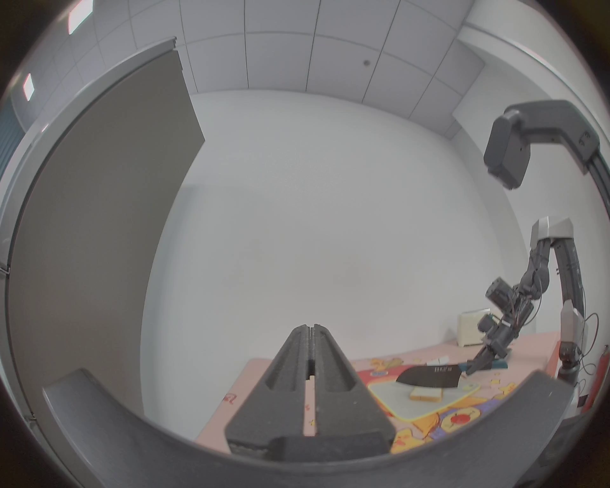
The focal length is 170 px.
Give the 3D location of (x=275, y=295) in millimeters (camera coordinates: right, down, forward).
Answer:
(-123, 213, 660)

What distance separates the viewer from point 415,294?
0.748 metres

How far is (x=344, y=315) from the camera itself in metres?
0.669

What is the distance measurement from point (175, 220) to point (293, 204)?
1.985 ft

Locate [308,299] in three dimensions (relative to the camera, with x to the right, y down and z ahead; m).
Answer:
(0.010, 0.232, 0.672)

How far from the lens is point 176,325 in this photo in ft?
1.785

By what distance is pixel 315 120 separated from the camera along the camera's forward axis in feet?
3.616

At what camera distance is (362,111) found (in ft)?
4.283

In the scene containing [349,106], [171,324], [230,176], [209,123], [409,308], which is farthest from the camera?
[349,106]

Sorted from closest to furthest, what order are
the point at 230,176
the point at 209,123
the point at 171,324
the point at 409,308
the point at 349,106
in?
the point at 171,324, the point at 409,308, the point at 230,176, the point at 209,123, the point at 349,106

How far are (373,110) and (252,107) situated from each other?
1.204 m

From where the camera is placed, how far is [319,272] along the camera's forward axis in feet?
2.359

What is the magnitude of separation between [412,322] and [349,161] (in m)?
0.997

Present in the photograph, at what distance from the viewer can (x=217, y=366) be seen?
20.38 inches

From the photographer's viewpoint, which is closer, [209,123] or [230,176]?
[230,176]

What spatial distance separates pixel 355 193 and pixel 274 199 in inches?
17.84

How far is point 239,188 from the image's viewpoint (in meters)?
0.802

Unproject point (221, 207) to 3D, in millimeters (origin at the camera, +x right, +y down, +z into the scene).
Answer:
(-414, -175, 753)

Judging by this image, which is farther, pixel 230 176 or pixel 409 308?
pixel 230 176

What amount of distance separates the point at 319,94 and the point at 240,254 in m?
1.705

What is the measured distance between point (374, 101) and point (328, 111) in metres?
0.651

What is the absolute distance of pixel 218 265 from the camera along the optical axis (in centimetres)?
66.3
